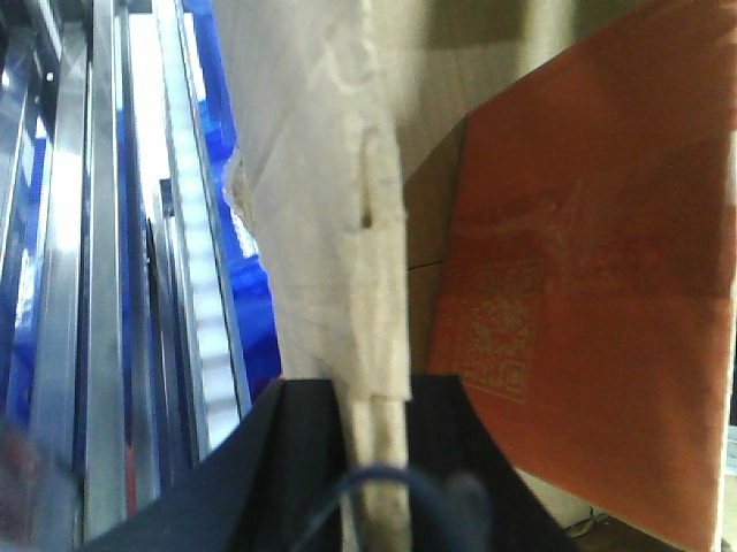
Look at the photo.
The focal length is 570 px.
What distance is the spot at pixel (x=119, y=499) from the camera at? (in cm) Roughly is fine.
Close to 37 cm.
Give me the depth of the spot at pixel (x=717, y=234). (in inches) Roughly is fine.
That's 7 in.
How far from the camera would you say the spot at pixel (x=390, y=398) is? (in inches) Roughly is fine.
Its depth is about 3 in.
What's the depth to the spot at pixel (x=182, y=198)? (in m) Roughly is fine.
The spot at pixel (x=182, y=198) sits about 0.53 m away.
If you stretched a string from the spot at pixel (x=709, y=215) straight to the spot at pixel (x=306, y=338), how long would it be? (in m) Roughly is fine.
About 0.13 m.
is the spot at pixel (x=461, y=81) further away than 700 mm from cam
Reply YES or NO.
NO.
